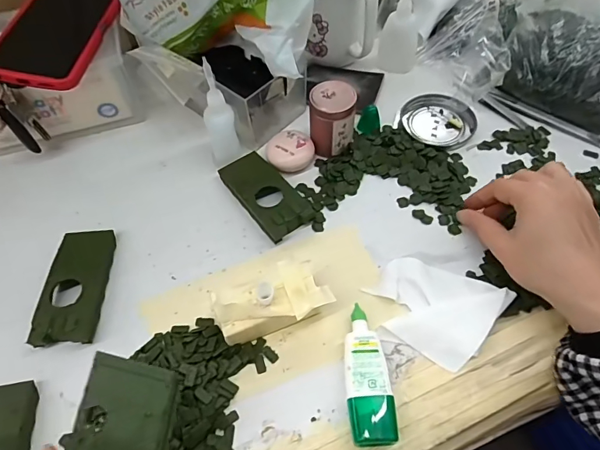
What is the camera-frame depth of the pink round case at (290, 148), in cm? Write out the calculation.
Opposite edges: (265, 151), (315, 151)
Actual size parallel to the image plane ≈ 5.1 cm
Size in the image = 315 − 265 = 50 px
Focal length ≈ 410 px
Distance from the camera = focal length × actual size / size in the image = 410 × 5.1 / 50 = 41.8 cm
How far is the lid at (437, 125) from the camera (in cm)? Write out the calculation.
Opposite edges: (398, 122), (477, 122)
Actual size parallel to the image plane ≈ 8.6 cm
Size in the image = 477 − 398 = 79 px
Distance from the camera = focal length × actual size / size in the image = 410 × 8.6 / 79 = 44.6 cm
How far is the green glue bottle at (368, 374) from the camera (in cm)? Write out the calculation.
Opposite edges: (356, 303), (377, 445)
Actual size parallel to the image plane ≈ 10.6 cm
Size in the image = √((377 − 356)² + (445 − 303)²) = 144 px
Distance from the camera = focal length × actual size / size in the image = 410 × 10.6 / 144 = 30.2 cm
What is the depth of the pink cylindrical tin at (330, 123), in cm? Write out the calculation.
Opposite edges: (331, 80), (331, 156)
Actual size parallel to the image plane ≈ 7.7 cm
Size in the image = 156 − 80 = 76 px
Distance from the camera = focal length × actual size / size in the image = 410 × 7.7 / 76 = 41.5 cm
